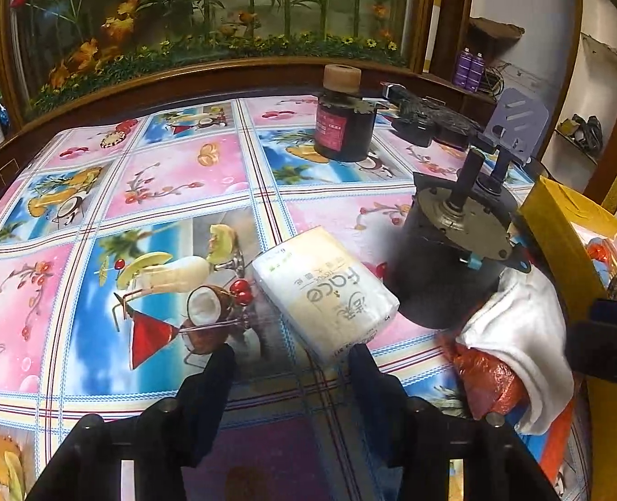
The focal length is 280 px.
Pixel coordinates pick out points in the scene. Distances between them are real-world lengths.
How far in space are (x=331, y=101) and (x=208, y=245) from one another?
0.570 feet

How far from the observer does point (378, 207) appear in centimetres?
21.5

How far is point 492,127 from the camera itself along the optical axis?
236 mm

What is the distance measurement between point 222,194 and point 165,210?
0.048 meters

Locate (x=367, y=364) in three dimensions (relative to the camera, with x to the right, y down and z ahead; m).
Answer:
(0.023, 0.043, 0.100)

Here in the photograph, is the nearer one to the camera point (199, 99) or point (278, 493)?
point (278, 493)

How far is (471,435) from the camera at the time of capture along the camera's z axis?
5.9 centimetres

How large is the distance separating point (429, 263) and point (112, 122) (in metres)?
0.513

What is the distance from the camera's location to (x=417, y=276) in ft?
0.422

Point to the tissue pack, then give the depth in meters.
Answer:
(325, 289), 0.131 meters

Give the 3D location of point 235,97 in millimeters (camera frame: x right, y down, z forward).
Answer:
(-119, -264, 417)

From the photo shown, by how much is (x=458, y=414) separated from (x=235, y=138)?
0.314m

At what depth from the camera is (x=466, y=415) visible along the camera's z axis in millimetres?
108

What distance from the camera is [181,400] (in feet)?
0.229

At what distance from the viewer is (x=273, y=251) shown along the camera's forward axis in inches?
5.74

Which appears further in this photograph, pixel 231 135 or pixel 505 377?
pixel 231 135

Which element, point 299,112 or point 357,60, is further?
point 357,60

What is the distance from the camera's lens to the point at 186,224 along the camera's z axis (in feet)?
0.611
